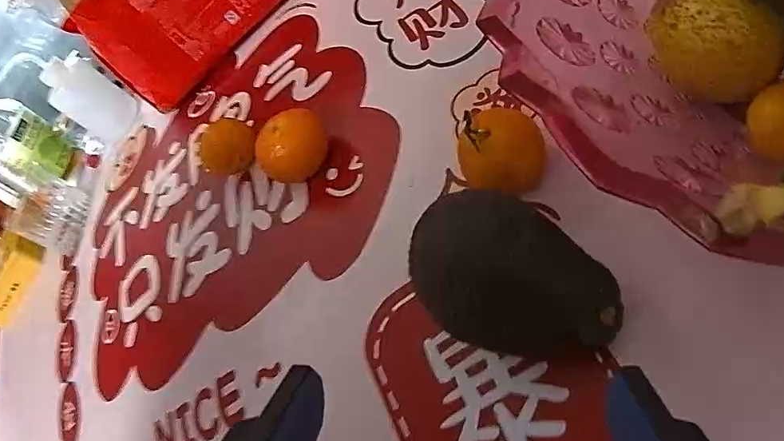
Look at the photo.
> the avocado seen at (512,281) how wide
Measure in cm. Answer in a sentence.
Edge to edge, the avocado seen at (512,281) spans 5.4 cm.
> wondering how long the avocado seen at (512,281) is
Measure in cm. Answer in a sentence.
Judging from the image, the avocado seen at (512,281) is about 8.1 cm long.
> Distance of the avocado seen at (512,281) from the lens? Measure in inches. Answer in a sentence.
Looking through the camera, the avocado seen at (512,281) is about 6.3 in away.
